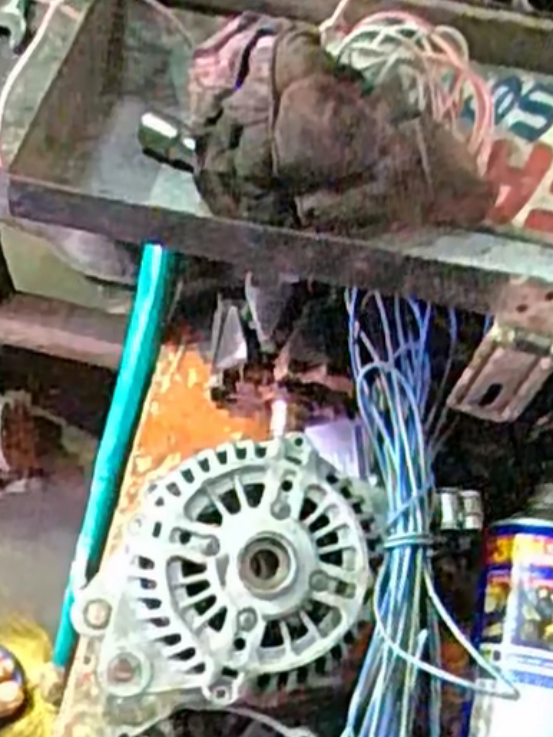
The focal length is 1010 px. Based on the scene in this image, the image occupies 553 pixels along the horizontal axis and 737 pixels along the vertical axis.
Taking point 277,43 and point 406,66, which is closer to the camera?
point 277,43

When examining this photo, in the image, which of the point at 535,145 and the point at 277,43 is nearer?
the point at 277,43

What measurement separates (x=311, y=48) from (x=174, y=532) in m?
0.255

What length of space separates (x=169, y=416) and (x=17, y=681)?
516 mm

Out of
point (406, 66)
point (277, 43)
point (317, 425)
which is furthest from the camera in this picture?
point (317, 425)

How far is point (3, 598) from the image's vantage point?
111.2 cm

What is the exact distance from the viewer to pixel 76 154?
23.35 inches

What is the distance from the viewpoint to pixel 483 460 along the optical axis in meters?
0.627

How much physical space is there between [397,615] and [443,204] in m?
0.225

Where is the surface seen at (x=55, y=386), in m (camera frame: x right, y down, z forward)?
(-0.261, 0.022, 1.180)

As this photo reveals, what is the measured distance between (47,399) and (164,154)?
65.4 centimetres

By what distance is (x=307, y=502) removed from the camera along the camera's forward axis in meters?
0.543

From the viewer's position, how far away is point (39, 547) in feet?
3.686

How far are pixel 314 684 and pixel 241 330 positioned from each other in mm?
220

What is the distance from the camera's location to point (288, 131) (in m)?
0.519

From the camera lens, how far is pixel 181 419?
0.679 meters

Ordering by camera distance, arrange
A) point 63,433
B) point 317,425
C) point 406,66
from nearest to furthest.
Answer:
point 406,66
point 317,425
point 63,433

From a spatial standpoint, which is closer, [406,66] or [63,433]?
[406,66]

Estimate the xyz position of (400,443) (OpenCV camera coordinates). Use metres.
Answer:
(0.069, 0.043, 0.568)

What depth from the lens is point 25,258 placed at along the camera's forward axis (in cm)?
121.0

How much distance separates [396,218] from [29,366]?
716 millimetres

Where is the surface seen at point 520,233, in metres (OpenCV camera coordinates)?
(0.135, -0.074, 0.573)

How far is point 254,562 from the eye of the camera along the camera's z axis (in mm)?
527
